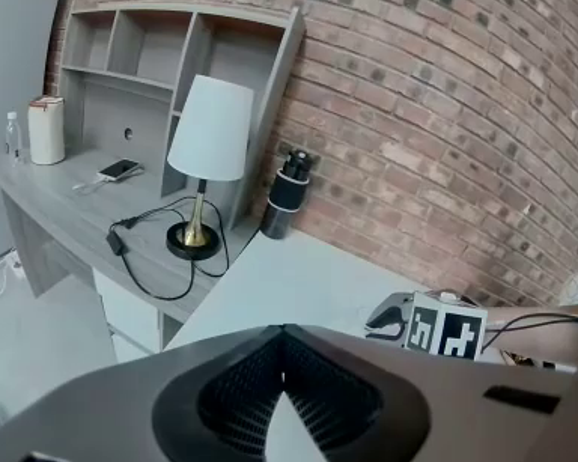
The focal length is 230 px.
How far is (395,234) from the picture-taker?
67.1cm

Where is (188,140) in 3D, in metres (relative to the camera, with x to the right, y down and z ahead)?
(-0.172, -0.155, 0.353)

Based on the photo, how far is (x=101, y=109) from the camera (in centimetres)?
68.4

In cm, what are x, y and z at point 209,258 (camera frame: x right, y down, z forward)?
(-18.5, 6.5, 51.6)

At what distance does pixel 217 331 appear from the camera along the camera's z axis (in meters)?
0.349

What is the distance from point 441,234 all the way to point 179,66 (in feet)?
2.883

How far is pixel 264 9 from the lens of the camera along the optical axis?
0.472 metres

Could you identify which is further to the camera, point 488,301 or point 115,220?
point 488,301

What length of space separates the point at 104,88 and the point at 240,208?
2.503ft

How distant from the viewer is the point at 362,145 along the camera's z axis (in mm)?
585

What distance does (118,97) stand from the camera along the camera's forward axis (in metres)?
0.650

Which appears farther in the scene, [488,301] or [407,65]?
[488,301]

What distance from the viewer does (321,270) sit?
1.967 feet

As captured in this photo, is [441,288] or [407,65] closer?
[407,65]

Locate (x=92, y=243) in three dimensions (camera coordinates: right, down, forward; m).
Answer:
(-0.427, 0.032, 0.402)

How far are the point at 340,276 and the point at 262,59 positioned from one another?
634 mm

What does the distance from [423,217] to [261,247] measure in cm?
48.5

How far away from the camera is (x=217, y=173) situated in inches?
15.20

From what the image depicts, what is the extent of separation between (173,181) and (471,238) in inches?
38.15

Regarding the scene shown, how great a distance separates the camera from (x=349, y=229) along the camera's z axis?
0.698m

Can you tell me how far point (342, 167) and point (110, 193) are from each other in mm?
685
